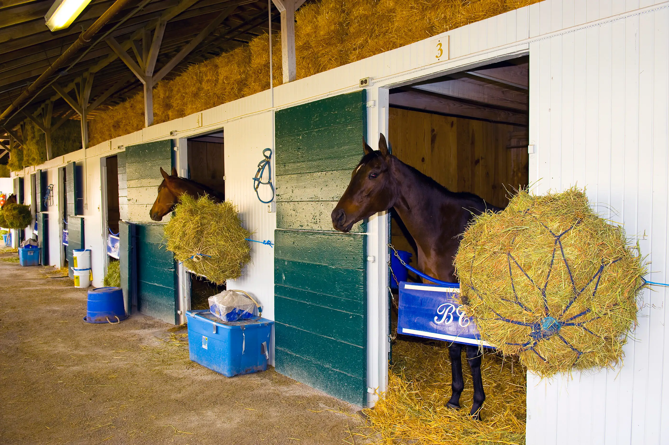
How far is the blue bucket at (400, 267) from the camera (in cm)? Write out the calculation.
Endpoints: (398, 250), (397, 288)
Physical size ≈ 29.6 cm
Size in the image = sqrt((398 - 397)^2 + (288 - 250)^2) = 38 px
Focal length ≈ 480 px
Depth = focal length * physical size / size in the image = 480 * 29.6 / 38 = 373.9 cm
